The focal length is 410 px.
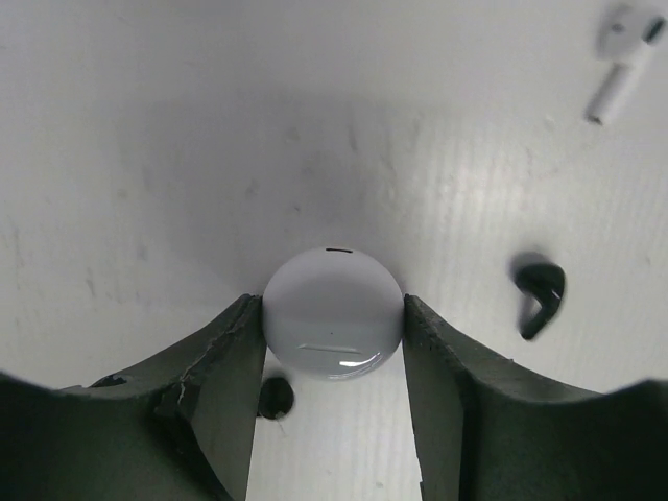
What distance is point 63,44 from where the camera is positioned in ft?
0.405

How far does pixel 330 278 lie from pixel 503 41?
9.0cm

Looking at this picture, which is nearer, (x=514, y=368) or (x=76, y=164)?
(x=514, y=368)

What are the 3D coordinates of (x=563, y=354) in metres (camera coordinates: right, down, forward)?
(0.091, 0.040, 0.161)

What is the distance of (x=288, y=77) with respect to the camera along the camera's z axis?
126 mm

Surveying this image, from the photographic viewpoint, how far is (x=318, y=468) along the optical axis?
0.601 feet

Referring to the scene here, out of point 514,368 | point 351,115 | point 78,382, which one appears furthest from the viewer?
point 78,382

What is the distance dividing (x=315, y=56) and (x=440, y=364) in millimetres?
96

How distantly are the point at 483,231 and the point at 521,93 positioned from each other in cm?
4.6

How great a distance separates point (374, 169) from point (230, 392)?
8.2cm

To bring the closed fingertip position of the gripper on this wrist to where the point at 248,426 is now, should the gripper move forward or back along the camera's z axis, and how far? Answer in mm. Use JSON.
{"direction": "back", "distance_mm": 32}

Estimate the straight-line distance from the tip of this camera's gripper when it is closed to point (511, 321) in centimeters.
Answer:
6.9

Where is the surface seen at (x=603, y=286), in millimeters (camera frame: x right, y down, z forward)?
(100, 12, 151)

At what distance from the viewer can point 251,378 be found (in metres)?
0.119

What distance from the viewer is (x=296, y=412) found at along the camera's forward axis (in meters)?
0.172

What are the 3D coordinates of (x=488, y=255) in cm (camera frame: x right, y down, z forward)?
(5.5, 0.0, 14.6)

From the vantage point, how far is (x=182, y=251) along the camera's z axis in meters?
0.147

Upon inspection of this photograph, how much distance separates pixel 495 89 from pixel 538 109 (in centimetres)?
1.6

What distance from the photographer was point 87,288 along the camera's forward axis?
15.2 centimetres

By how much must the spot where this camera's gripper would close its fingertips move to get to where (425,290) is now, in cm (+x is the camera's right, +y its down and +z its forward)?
(3.4, -0.5, 0.2)

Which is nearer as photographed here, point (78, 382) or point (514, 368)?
point (514, 368)

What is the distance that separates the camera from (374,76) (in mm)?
126

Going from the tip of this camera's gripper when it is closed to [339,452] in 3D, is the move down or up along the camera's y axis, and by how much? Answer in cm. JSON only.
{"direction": "down", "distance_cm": 6.9}

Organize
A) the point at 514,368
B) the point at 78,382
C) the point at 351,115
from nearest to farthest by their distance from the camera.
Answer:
the point at 514,368
the point at 351,115
the point at 78,382

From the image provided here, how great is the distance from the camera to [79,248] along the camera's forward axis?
14.7cm
